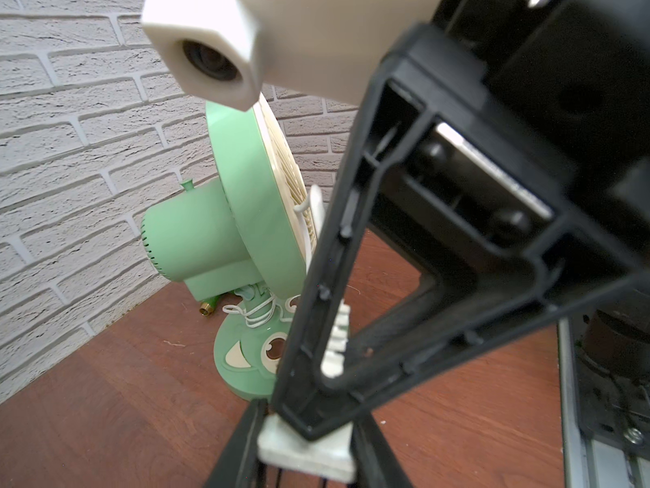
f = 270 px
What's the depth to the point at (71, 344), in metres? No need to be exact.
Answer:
0.48 m
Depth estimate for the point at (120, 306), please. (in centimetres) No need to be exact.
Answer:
54 cm
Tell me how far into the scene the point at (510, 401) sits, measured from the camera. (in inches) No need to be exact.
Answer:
12 in
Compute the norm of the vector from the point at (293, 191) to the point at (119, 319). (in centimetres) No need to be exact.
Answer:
51 cm
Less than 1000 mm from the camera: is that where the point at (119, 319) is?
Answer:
yep
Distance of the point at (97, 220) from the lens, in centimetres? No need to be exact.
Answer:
49 cm
